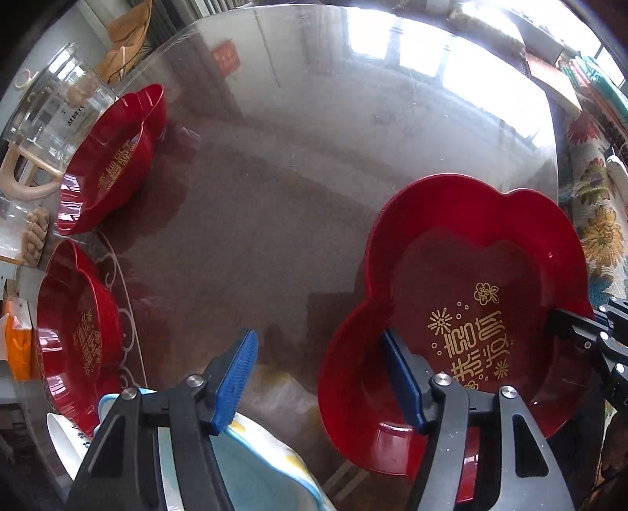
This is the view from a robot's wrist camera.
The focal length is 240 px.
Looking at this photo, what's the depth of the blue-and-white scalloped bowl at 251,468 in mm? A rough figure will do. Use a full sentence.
From the viewpoint of this photo, the blue-and-white scalloped bowl at 251,468 is 111 mm away.
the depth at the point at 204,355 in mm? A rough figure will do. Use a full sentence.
Along the camera's viewing axis, the point at 204,355 is 138 mm out.
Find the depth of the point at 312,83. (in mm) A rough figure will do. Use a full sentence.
Measured from the camera, the point at 312,83 is 171 mm away.
